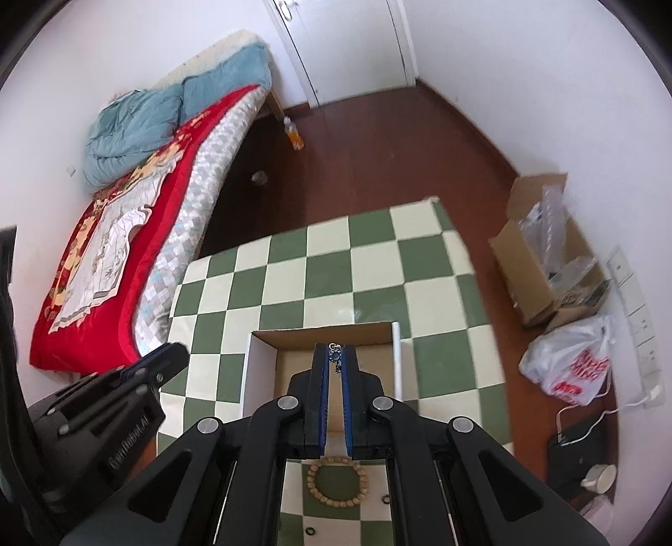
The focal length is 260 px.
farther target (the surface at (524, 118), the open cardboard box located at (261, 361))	the surface at (524, 118)
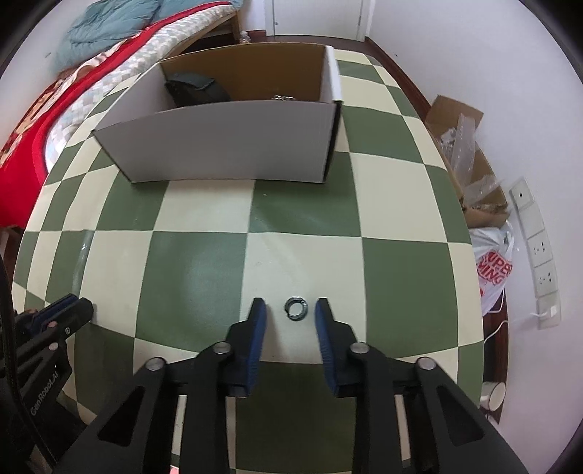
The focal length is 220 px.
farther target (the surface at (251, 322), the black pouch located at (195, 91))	the black pouch located at (195, 91)
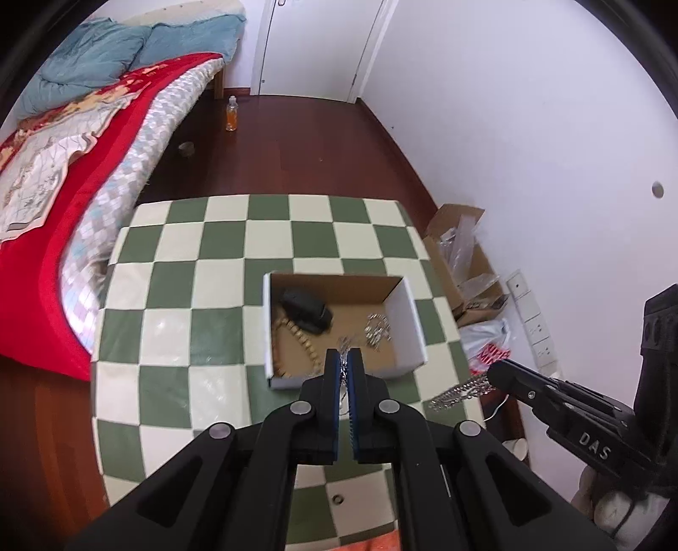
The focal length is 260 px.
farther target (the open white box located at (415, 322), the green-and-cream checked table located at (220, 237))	the green-and-cream checked table
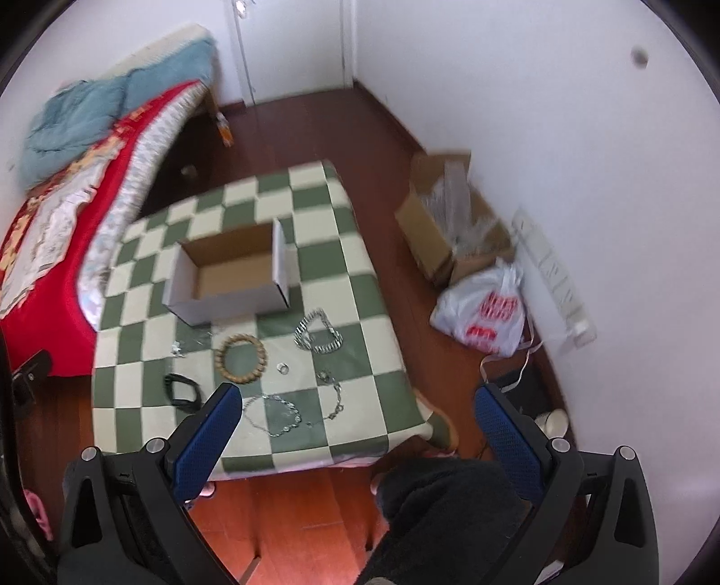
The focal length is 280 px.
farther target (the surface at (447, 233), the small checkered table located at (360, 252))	the surface at (447, 233)
